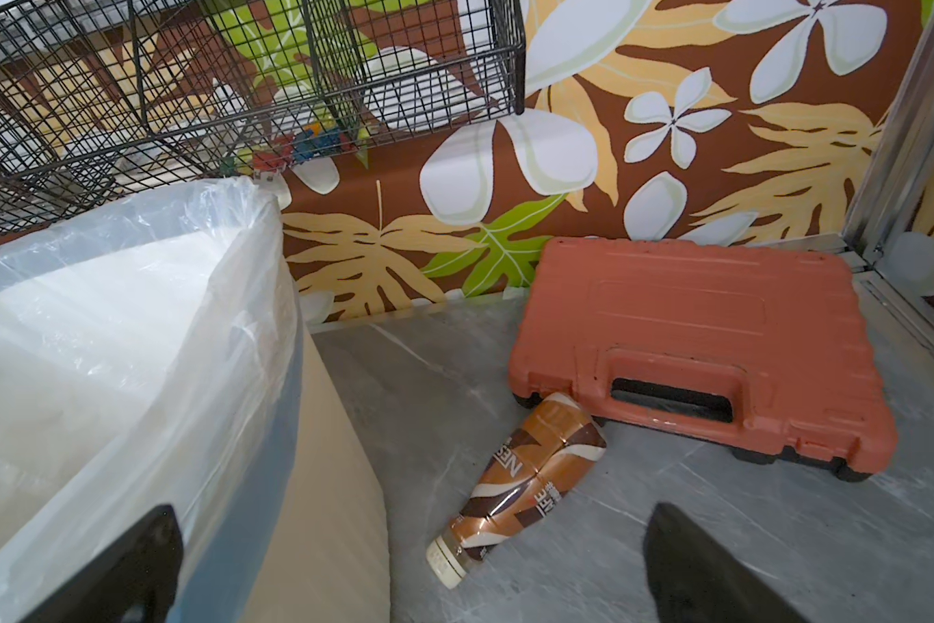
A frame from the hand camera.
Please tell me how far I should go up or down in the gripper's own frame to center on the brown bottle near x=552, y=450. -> 19.1 centimeters down
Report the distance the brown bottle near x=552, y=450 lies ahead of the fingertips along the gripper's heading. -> 19.5 centimeters
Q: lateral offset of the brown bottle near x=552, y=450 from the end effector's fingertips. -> 11.4 centimeters right
